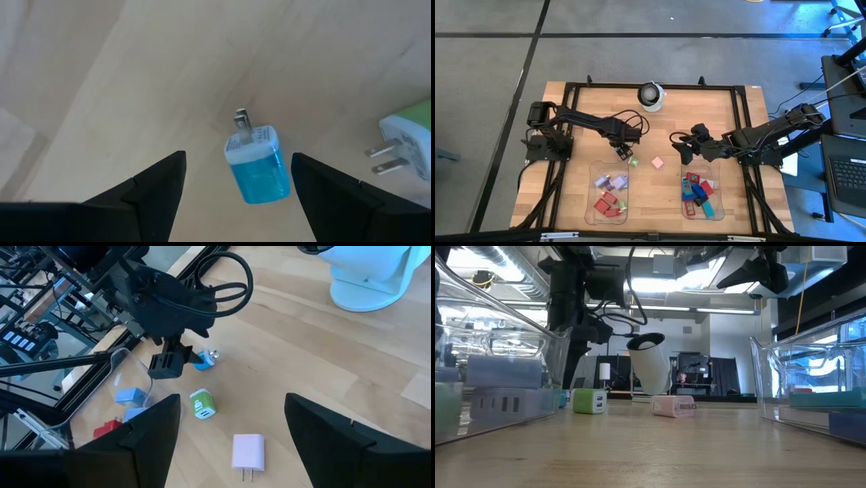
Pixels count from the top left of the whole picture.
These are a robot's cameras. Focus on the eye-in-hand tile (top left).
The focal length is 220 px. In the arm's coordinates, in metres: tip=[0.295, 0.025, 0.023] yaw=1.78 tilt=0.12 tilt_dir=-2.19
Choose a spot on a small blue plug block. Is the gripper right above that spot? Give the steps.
Small blue plug block: pixel (258, 171)
Where the gripper would land: (237, 157)
Gap right in the image ≈ 0.012 m
Gap up in the image ≈ -0.008 m
Image right, in the arm's axes = (cos(yaw), sin(yaw)) = (cos(1.78), sin(1.78)) = (-0.208, 0.978)
Image up, in the arm's axes = (-sin(yaw), cos(yaw)) = (-0.978, -0.208)
Move = gap right · image right + gap up · image up = 0.012 · (-0.208, 0.978) + (-0.008) · (-0.978, -0.208) = (0.005, 0.013) m
Target = tip + move = (0.295, 0.025) + (0.005, 0.013) = (0.300, 0.038) m
Distance to move = √(0.005² + 0.013²) = 0.014 m
Lined up (within 0.02 m)? 0.014 < 0.02, so yes
